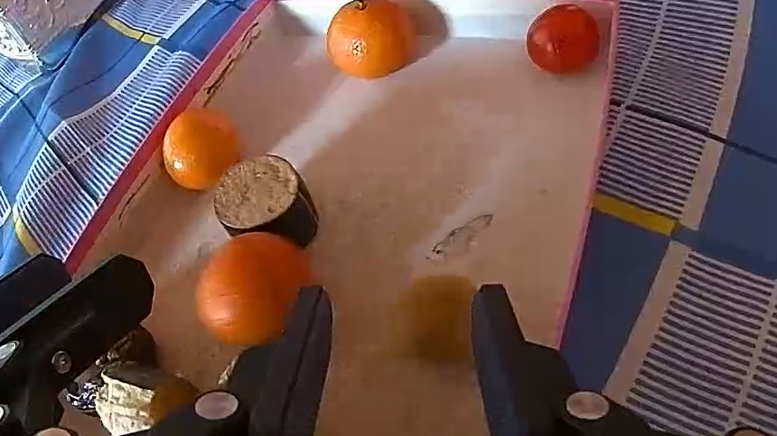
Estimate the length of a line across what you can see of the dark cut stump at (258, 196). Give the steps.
Physical size ≈ 4.0 cm
Edges: (213, 188), (315, 206)
Apparent size = √((315 − 213)² + (206 − 188)²) = 104 px
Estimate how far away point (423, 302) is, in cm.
16.6
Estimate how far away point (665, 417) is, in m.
0.137
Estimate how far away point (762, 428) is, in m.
0.125
